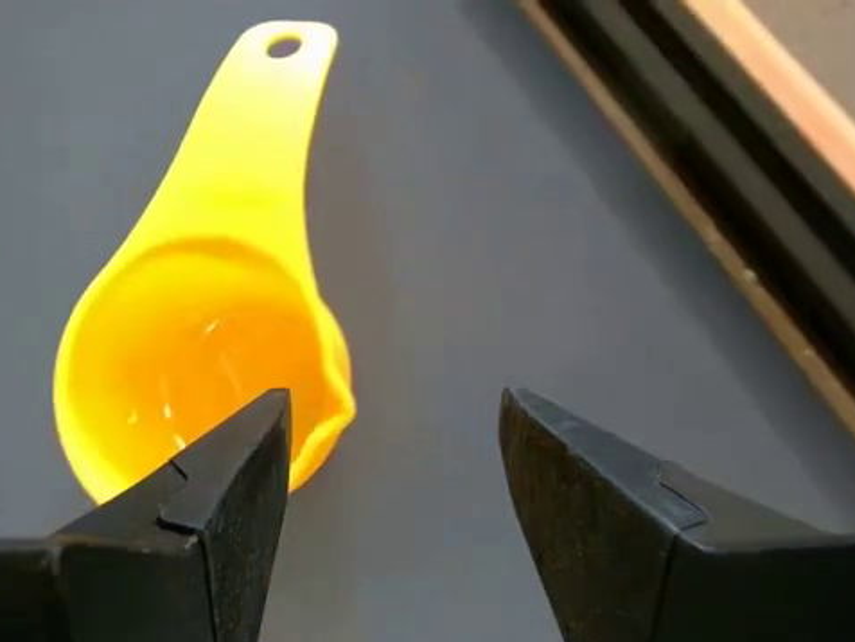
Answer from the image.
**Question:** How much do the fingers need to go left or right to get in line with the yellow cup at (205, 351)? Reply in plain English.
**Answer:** Should be 5.0 centimeters left.

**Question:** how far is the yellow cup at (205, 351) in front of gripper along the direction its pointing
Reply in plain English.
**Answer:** Approx. 4.7 centimeters.

